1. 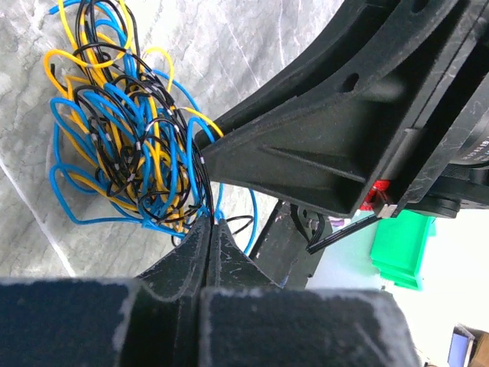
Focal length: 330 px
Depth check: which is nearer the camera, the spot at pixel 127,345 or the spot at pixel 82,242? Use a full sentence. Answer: In this photo, of the spot at pixel 127,345 and the spot at pixel 82,242, the one closer to the camera is the spot at pixel 127,345.
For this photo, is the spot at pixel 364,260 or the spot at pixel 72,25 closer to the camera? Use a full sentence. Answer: The nearer to the camera, of the spot at pixel 364,260 and the spot at pixel 72,25, is the spot at pixel 72,25.
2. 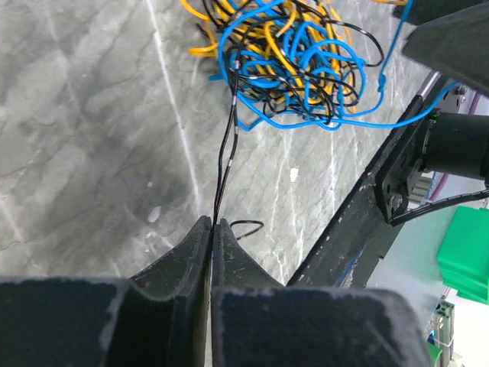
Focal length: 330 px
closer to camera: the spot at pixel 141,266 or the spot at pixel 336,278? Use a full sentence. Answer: Comparing the spot at pixel 141,266 with the spot at pixel 336,278, the nearer to the camera is the spot at pixel 141,266.
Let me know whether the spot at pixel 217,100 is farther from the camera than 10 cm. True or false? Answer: True
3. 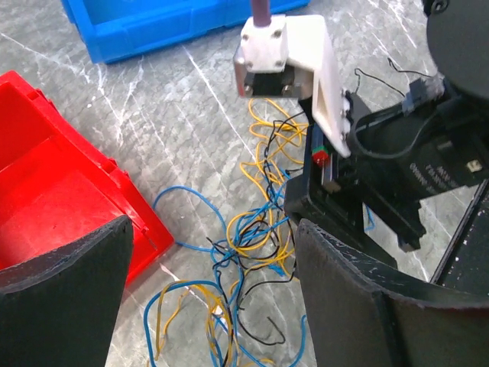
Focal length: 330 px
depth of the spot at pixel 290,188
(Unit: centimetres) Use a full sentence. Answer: The range from the camera to the spot at pixel 290,188 is 17.4 cm.
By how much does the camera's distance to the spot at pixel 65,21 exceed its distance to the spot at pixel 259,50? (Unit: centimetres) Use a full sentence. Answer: The difference in camera distance, the spot at pixel 65,21 minus the spot at pixel 259,50, is 22.5 cm.
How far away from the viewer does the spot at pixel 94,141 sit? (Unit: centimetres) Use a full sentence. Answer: The spot at pixel 94,141 has a depth from the camera of 31.6 cm.
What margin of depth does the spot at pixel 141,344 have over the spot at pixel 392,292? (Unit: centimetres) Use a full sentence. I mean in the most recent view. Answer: Subtracting the depth of the spot at pixel 392,292 from that of the spot at pixel 141,344 gives 17.6 cm.
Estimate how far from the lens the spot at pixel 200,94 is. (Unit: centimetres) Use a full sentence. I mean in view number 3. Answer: The camera sees the spot at pixel 200,94 at a depth of 35.7 cm.
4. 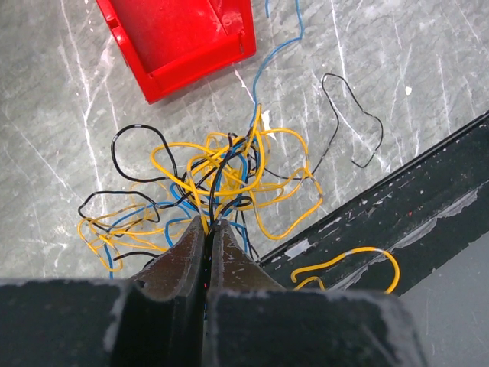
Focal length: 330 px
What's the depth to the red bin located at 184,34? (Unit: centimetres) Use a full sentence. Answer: The red bin located at 184,34 lies at roughly 34.4 cm from the camera.
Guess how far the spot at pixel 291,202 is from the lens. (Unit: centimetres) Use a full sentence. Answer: The z-distance from the camera to the spot at pixel 291,202 is 36.7 cm.
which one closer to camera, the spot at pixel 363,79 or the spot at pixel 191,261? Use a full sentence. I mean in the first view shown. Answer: Of the spot at pixel 363,79 and the spot at pixel 191,261, the shallower in depth is the spot at pixel 191,261.
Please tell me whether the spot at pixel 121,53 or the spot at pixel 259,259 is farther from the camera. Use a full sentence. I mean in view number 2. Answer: Between the spot at pixel 259,259 and the spot at pixel 121,53, the one that lies farther from the camera is the spot at pixel 259,259.
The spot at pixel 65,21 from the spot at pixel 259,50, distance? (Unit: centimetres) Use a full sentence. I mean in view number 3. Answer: The segment joining the spot at pixel 65,21 and the spot at pixel 259,50 has a length of 34.2 cm.
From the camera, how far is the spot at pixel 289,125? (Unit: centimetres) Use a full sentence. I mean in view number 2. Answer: In camera coordinates, the spot at pixel 289,125 has a depth of 19.6 cm.
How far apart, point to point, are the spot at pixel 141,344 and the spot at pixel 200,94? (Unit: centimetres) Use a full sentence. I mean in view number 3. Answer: The distance of the spot at pixel 141,344 from the spot at pixel 200,94 is about 24.7 cm.
